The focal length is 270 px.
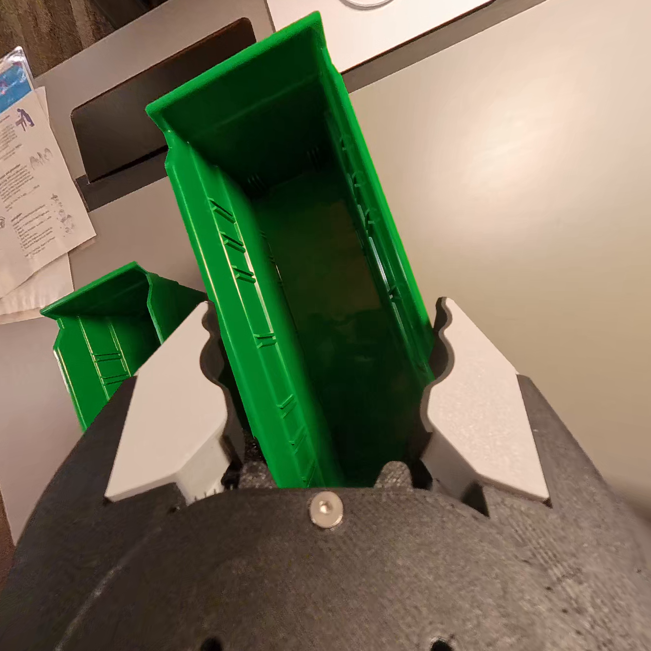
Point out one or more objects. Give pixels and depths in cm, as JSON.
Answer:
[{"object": "green bin", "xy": [303, 246], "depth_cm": 24.7}]

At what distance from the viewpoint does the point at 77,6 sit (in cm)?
138.0

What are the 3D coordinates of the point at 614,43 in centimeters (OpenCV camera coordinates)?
(25.6, -24.9, 24.2)

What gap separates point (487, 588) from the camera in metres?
0.04

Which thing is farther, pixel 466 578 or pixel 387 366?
pixel 387 366

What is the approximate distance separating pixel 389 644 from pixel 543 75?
0.40 metres

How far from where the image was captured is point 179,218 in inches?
12.76

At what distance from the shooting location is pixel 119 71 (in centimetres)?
33.3

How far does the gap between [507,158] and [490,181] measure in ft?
0.08

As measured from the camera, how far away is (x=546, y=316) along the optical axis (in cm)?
25.6

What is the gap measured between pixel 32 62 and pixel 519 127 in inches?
95.19

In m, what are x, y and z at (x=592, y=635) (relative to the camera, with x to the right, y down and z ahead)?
(0.039, 0.045, 0.040)

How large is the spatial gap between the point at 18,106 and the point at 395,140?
19.38 inches

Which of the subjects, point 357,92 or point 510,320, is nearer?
point 510,320

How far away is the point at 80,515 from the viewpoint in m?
0.05

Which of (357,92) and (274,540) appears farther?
(357,92)

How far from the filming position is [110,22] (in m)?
1.29

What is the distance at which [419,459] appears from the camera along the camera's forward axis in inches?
2.96
